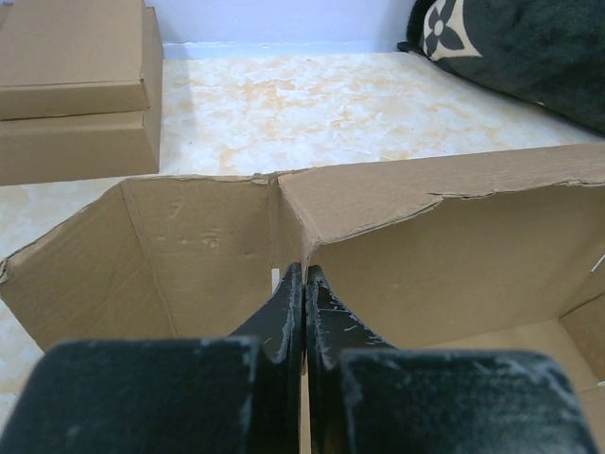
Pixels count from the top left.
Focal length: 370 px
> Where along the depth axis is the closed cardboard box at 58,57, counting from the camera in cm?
Roughly 34.6 cm from the viewpoint.
